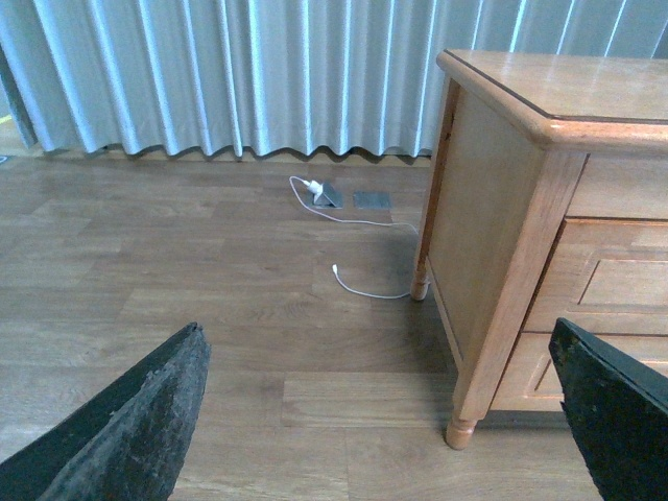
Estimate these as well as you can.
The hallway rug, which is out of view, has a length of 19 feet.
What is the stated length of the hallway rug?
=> The stated length of the hallway rug is 19 feet.
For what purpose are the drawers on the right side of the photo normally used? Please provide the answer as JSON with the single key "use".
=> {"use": "storing items"}
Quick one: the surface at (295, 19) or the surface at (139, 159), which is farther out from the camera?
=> surface at (139, 159)
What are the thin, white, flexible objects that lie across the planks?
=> They are cables.
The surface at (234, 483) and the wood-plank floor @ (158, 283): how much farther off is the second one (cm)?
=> 38.4
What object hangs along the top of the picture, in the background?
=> The object is a curtain.
